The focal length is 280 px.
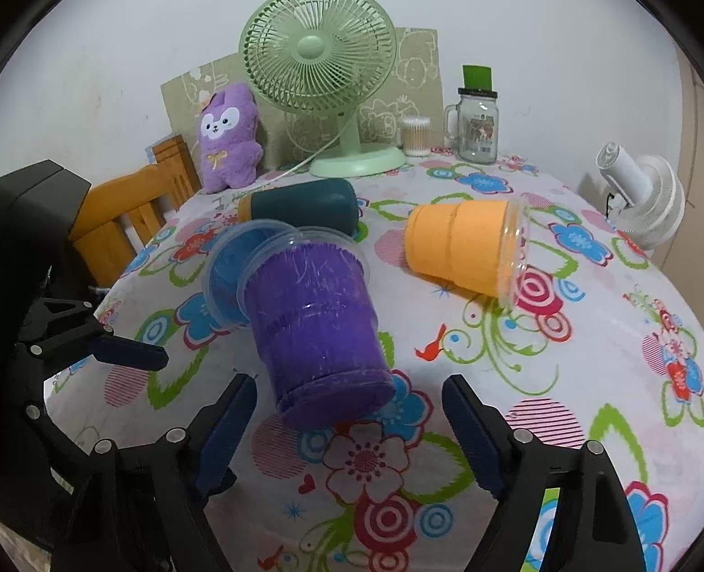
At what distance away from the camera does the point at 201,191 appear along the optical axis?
538 millimetres

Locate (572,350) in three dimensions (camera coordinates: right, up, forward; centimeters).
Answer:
(14.7, -4.0, 14.0)

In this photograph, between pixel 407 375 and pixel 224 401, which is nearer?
pixel 224 401

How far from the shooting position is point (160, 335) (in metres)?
0.201

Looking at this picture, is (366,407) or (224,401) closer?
(224,401)

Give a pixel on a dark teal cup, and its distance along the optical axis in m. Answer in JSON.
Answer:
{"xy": [306, 207], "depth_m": 0.244}

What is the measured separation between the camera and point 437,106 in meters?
0.493

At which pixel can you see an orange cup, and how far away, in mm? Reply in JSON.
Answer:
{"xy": [464, 248], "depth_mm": 161}

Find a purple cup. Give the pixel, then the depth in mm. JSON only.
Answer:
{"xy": [315, 329], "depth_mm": 110}

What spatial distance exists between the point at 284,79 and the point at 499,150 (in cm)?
48.9

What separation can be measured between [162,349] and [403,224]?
0.246 meters

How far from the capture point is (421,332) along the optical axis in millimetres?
172

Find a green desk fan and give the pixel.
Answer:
(324,62)

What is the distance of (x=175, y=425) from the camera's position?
0.445 ft

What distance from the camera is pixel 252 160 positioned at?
471 mm

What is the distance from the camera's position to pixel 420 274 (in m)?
0.217

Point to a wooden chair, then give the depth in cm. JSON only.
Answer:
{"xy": [124, 211], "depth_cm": 54.6}

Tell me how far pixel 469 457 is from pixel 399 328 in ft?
0.345

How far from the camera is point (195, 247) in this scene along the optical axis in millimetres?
318

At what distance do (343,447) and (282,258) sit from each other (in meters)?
0.098

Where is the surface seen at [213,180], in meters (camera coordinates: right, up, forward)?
(-0.271, 0.213, 0.475)

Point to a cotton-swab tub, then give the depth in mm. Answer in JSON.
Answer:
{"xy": [415, 135], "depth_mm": 467}

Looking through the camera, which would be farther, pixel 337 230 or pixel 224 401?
pixel 337 230
